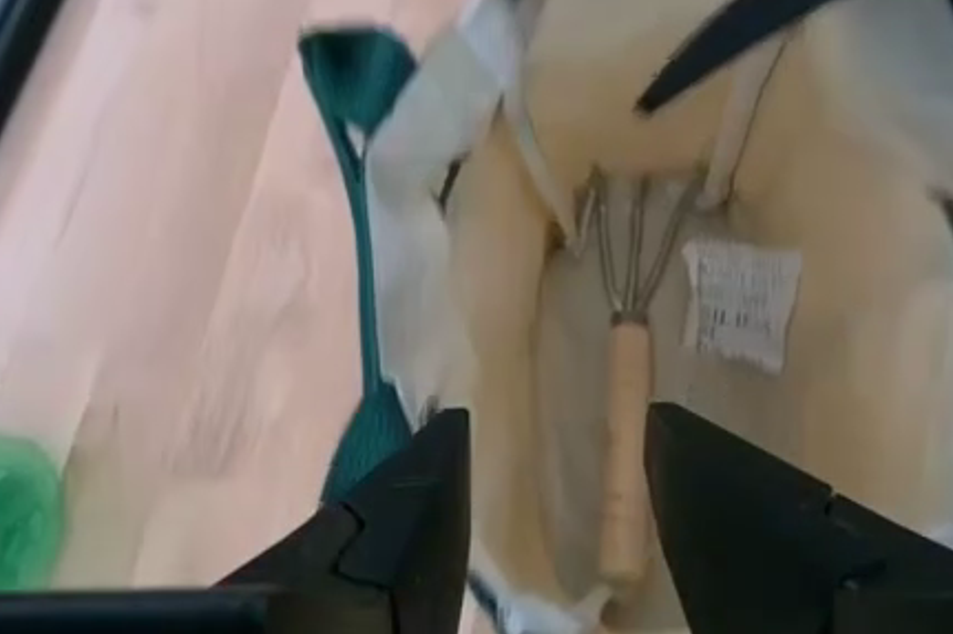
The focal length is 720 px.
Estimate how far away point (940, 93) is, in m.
0.169
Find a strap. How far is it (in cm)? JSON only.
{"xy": [359, 65], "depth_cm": 17.2}
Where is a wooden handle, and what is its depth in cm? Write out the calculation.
Position in the image: (629, 339)
Edges: (623, 591), (627, 321)
Size in the image = sqrt((627 - 623)^2 + (591 - 321)^2) = 270 px
True size ≈ 10.0 cm
Depth = focal length * true size / size in the image = 720 * 10.0 / 270 = 26.7 cm
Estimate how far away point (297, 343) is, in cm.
31.1
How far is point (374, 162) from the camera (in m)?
0.168
